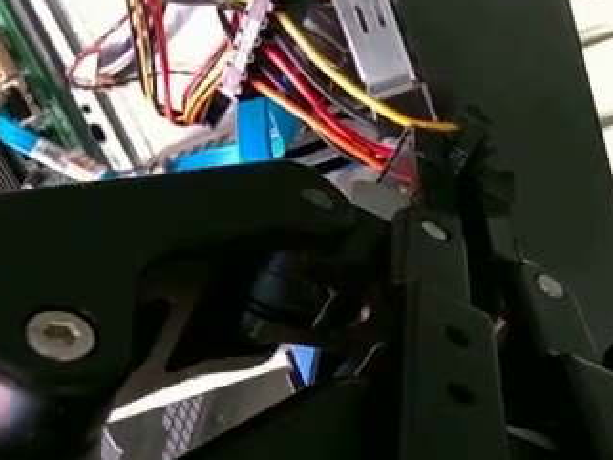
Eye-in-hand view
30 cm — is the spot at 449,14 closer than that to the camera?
Yes.
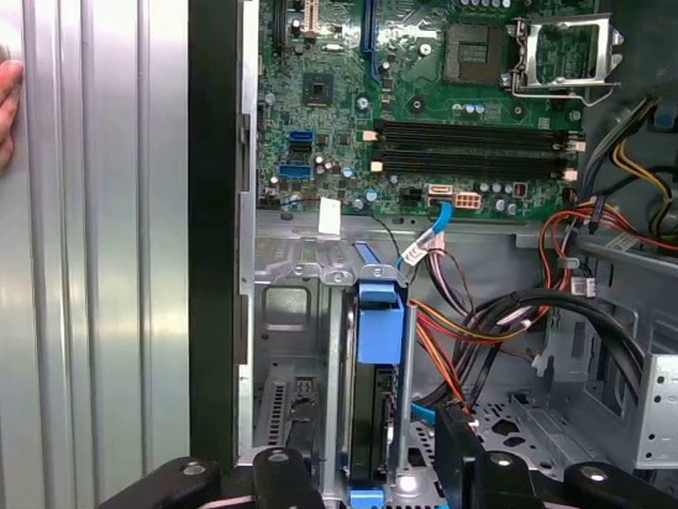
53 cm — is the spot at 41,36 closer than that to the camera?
Yes.
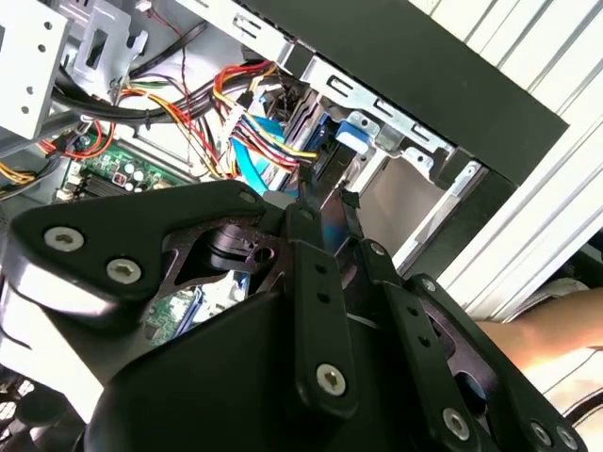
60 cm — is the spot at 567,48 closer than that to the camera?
Yes.
